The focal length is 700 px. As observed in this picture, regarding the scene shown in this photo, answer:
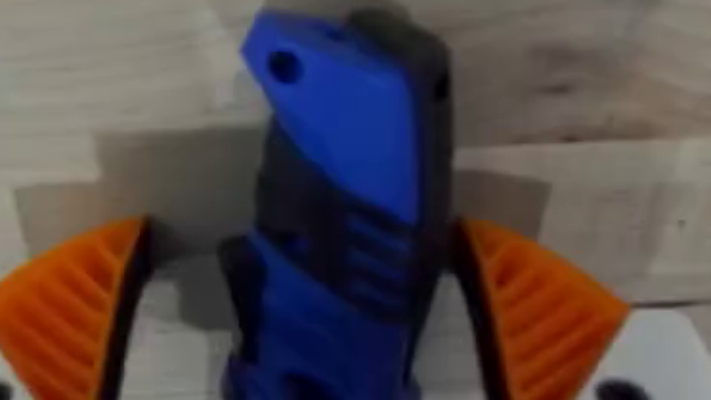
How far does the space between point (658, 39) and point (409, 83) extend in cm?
7.0

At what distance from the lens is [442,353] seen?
0.796 feet

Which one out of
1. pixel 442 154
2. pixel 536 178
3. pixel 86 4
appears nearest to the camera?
pixel 86 4

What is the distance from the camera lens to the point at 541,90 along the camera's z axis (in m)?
0.200

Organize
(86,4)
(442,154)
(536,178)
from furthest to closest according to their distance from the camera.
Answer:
(536,178), (442,154), (86,4)

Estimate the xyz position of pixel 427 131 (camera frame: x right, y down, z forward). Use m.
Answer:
(0.018, -0.018, 0.187)

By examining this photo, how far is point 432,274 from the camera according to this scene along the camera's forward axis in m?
0.201

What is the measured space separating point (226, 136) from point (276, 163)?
1.6 cm

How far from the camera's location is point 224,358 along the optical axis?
232 mm

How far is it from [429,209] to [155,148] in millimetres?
78

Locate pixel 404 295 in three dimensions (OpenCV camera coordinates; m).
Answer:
(0.013, 0.027, 0.198)

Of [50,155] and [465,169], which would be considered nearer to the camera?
[50,155]

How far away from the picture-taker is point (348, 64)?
179mm

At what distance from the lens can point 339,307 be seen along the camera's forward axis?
0.646 feet

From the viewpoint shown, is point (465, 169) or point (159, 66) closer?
point (159, 66)

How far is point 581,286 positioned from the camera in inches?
7.32

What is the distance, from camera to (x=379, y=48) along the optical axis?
0.184 metres

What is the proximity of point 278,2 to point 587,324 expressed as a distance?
111 mm

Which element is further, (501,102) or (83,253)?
(501,102)

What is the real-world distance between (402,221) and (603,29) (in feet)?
0.239

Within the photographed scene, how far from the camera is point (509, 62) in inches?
7.66

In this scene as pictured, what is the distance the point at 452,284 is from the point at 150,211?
3.91 inches

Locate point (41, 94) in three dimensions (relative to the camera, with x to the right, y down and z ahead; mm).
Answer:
(-84, -28, 181)
